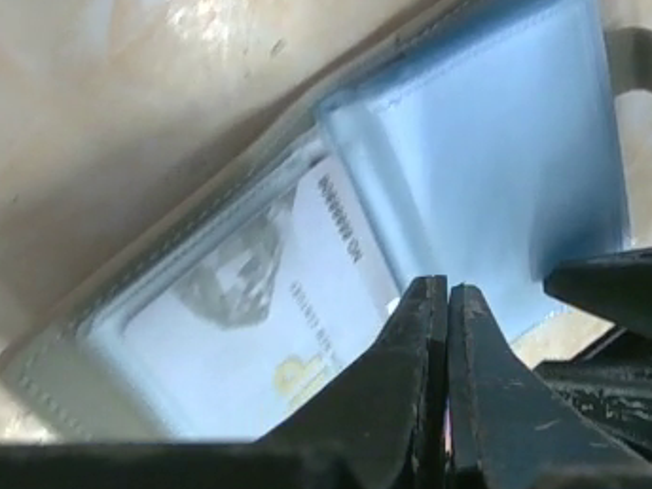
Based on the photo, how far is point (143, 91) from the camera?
0.507 ft

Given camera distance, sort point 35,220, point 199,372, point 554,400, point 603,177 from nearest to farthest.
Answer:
1. point 554,400
2. point 35,220
3. point 199,372
4. point 603,177

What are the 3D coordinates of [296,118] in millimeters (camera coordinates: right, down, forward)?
(-6, -26, 173)

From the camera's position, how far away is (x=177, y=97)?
159 mm

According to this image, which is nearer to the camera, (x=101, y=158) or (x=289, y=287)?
(x=101, y=158)

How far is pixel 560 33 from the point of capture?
0.178 m

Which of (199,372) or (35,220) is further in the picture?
(199,372)

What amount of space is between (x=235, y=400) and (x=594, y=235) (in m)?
0.103

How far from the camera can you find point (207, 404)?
0.183 meters

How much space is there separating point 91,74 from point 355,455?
9.8cm

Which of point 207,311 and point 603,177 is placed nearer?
point 207,311

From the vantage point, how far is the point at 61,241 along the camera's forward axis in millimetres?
160

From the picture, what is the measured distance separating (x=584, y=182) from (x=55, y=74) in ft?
0.417

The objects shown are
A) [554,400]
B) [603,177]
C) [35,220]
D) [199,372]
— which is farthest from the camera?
[603,177]

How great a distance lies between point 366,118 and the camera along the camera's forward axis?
171mm

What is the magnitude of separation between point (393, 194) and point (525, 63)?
1.65 inches

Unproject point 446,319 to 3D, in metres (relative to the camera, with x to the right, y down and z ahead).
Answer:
(0.018, 0.011, 0.122)

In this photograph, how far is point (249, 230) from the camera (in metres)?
0.172

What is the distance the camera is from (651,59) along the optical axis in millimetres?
221

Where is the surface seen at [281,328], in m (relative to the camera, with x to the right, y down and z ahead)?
(-0.009, 0.018, 0.185)

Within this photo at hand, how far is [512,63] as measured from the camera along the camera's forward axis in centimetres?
17.7

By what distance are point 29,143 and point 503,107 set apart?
0.098 m

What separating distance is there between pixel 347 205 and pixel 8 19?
0.251 feet
